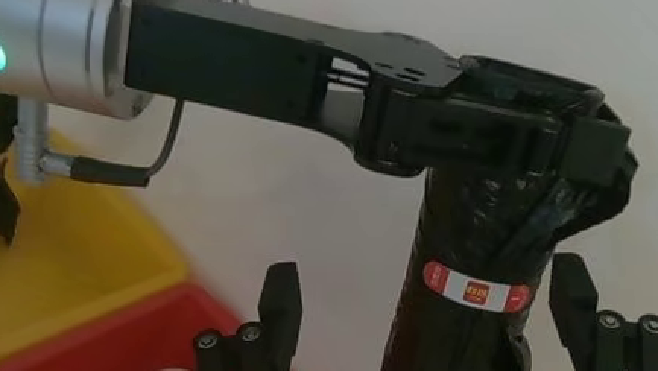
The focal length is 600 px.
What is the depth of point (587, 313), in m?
0.155
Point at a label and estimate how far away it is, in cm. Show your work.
Pixel: (474, 292)
Endpoints: (422, 276), (528, 304)
Apparent size = √((528 − 422)² + (304 − 276)²) = 110 px
Real size ≈ 3.6 cm
Distance = focal length × real size ÷ apparent size = 600 × 3.6 ÷ 110 = 19.6 cm
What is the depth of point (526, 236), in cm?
18.2
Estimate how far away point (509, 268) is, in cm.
18.7
